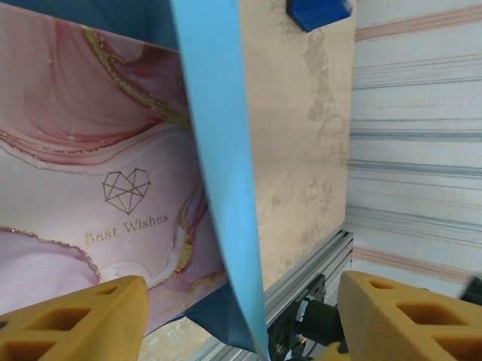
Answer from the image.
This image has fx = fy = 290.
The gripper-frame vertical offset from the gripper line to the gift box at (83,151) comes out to 3.0 centimetres up.
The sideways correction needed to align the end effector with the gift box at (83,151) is 6.4 centimetres to the left.
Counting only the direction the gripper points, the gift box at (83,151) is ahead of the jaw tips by 4.2 centimetres.
